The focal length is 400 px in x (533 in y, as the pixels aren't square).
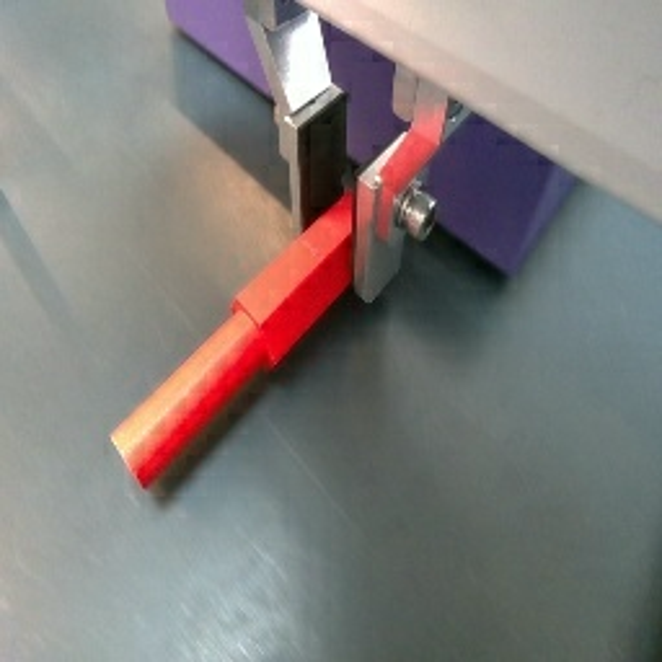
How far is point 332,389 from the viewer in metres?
0.136

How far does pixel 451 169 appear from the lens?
14.9 centimetres

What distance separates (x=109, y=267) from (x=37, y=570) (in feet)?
0.278

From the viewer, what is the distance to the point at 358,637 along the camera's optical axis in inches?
4.08

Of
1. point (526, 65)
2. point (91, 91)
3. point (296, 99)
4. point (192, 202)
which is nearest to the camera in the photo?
point (526, 65)

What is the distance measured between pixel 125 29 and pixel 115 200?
12.3cm

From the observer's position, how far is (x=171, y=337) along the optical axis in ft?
0.474

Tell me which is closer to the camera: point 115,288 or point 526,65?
point 526,65

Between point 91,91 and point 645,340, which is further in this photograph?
point 91,91

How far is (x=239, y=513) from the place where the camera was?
11.7 cm

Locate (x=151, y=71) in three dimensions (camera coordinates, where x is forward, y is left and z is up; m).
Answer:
(0.225, 0.097, 0.110)

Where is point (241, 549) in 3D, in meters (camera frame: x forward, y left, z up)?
(0.113, 0.023, -0.046)

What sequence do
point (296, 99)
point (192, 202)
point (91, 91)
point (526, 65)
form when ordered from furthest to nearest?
point (91, 91) > point (192, 202) > point (296, 99) > point (526, 65)

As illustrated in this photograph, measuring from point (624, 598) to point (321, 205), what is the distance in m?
0.134

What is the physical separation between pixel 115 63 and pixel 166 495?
0.658 feet

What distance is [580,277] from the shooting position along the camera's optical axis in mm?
160

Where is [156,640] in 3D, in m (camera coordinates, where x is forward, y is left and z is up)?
(0.102, 0.043, -0.060)

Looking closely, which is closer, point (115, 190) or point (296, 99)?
point (296, 99)

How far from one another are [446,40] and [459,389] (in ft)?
0.293

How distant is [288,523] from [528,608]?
67 millimetres

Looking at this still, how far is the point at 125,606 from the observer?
0.106 meters

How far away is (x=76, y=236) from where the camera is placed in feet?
0.546

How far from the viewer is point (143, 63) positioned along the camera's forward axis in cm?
22.9
